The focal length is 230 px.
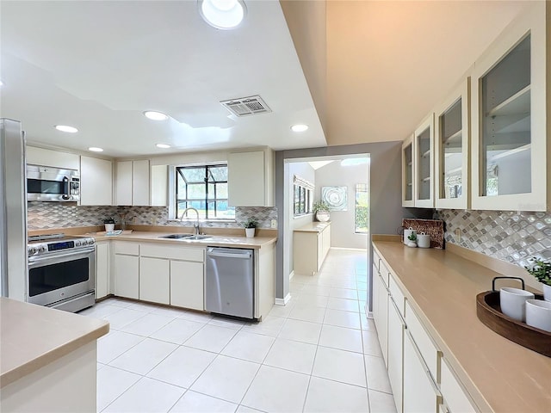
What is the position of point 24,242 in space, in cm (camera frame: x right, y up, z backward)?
(-119, -17, -108)

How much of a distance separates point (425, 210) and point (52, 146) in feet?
15.6

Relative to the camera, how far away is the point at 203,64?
1170mm

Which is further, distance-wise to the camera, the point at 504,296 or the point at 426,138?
the point at 426,138

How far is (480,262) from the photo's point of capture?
5.50 ft

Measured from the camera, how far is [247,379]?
1.80 m

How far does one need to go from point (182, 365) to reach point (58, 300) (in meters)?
1.86

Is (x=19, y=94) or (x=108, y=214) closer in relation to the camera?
(x=19, y=94)

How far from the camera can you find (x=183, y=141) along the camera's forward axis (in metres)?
2.71

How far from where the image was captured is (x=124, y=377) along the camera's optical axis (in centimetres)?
181

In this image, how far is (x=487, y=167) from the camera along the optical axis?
1.15 m

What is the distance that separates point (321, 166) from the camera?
7.12 meters

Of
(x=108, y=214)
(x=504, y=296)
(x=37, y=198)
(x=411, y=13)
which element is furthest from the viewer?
(x=108, y=214)

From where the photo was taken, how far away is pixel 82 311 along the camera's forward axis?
9.55 ft

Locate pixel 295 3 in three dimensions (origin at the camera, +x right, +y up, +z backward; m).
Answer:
(0.09, 0.86, -0.96)

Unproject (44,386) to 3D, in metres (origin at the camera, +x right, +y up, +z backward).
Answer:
(-0.65, -0.51, -0.64)

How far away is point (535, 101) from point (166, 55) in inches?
60.3

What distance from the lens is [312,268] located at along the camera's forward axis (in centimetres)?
450

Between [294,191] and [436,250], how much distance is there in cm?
286

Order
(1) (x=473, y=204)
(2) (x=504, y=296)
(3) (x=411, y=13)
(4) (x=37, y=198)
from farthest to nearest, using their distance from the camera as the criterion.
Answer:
(4) (x=37, y=198) → (3) (x=411, y=13) → (1) (x=473, y=204) → (2) (x=504, y=296)

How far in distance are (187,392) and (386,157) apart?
9.92ft

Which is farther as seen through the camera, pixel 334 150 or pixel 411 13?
pixel 334 150

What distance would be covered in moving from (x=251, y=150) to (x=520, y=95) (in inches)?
96.7
